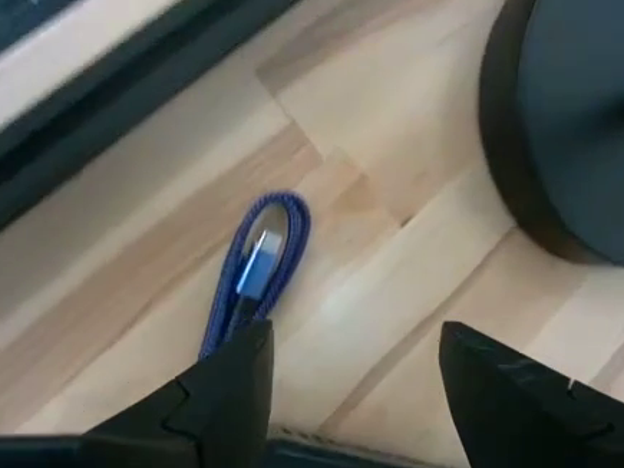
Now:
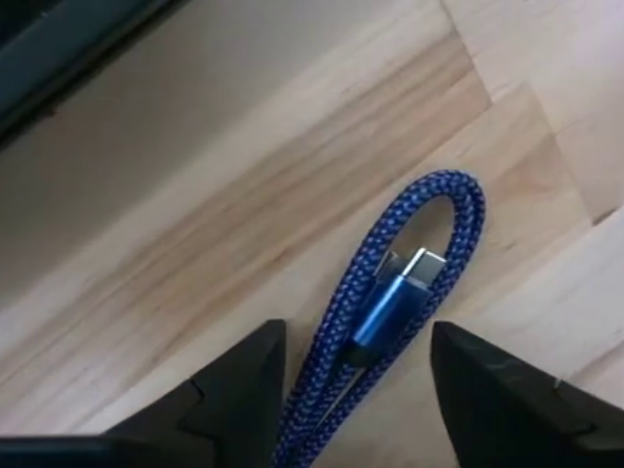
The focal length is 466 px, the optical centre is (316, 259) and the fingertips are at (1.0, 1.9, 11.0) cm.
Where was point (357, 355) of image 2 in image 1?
[241, 301]
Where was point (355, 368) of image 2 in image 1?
[243, 312]
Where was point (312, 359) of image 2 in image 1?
[213, 311]
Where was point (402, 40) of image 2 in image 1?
[264, 128]
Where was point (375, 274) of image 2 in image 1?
[243, 253]
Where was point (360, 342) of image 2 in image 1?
[241, 293]
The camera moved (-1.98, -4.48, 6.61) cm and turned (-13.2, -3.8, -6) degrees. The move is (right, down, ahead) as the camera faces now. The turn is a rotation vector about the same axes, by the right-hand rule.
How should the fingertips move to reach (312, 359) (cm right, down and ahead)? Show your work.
Match in image 1: (213, 311)
Lens distortion: small
With the camera's turn undone = (213, 311) rotated by (13.2, 3.8, 6) degrees = (246, 194)
Parallax in y = 194 − 359 = -165 px
Pixels from centre = 194 − 259 = -65 px
Depth = (focal length × move down − pixels from centre × move ahead) ÷ parallax = (466 × (-4.48) − (-65) × 6.61) ÷ (-165) = (-2087.68 − (-429.65)) ÷ (-165) = -1658.03 ÷ (-165) = 10.0 cm
Right of the camera = (x − centre x) × depth ÷ focal length = (312 − 316) × 10.0 ÷ 466 = -0.1 cm
Down from the camera = (y − centre y) × depth ÷ focal length = (359 − 259) × 10.0 ÷ 466 = 2.1 cm
From the fingertips = (right, down, depth) − fingertips = (-0.1, 2.1, 10.0) − (1.0, 1.9, 11.0) = (-1.1, 0.2, -1.0) cm
Between the fingers? yes
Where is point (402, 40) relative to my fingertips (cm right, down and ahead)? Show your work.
Match in image 1: (264, 128)
Lens distortion: small
With the camera's turn undone = (264, 128) rotated by (13.2, 3.8, 6) degrees = (313, -1)
Parallax in x = 313 − 402 = -89 px
Pixels from centre = 313 − 316 = -3 px
Depth = (focal length × move right − pixels from centre × move ahead) ÷ parallax = (466 × (-1.98) − (-3) × 6.61) ÷ (-89) = (-922.68 − (-19.83)) ÷ (-89) = -902.85 ÷ (-89) = 10.1 cm
Right of the camera = (x − centre x) × depth ÷ focal length = (402 − 316) × 10.1 ÷ 466 = 1.9 cm
Down from the camera = (y − centre y) × depth ÷ focal length = (40 − 259) × 10.1 ÷ 466 = -4.7 cm
From the fingertips = (right, down, depth) − fingertips = (1.9, -4.7, 10.1) − (1.0, 1.9, 11.0) = (0.9, -6.6, -0.9) cm
Between the fingers? no
